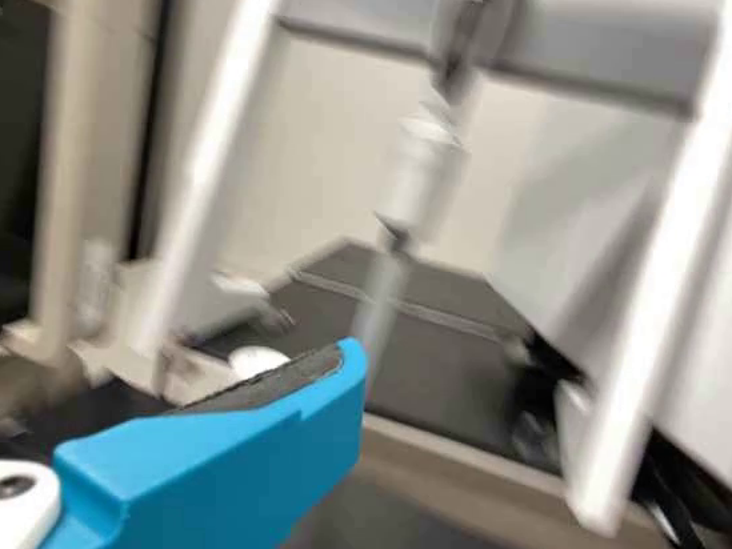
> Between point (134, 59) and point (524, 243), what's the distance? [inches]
Roughly 13.8 inches.
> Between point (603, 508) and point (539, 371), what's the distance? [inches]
Roughly 9.3 inches.
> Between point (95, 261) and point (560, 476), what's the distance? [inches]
Roughly 11.9 inches.
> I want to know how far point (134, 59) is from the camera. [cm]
33.6 centimeters or so.
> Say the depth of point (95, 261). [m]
The depth is 0.357 meters.
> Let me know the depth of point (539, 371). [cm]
Estimated at 53.1 centimeters.
